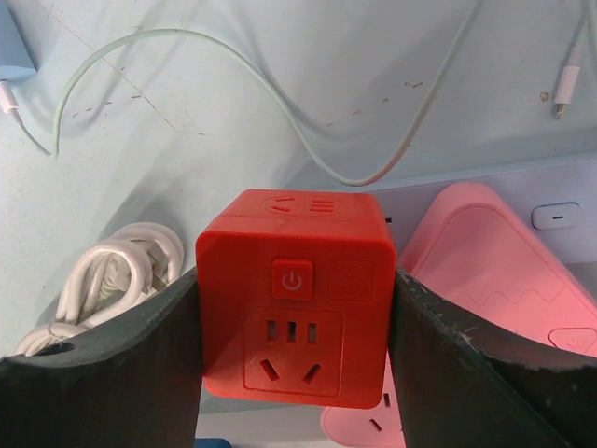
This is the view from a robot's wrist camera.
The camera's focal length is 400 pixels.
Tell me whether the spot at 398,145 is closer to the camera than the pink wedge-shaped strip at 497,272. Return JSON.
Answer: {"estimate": false}
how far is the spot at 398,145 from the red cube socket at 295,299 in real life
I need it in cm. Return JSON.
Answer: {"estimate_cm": 11.8}
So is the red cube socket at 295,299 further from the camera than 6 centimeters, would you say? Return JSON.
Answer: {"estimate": true}
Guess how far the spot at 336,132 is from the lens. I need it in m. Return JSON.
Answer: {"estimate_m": 0.209}
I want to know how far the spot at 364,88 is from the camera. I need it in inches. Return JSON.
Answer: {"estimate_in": 7.9}
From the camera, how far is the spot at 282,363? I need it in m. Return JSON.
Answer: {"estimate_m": 0.122}
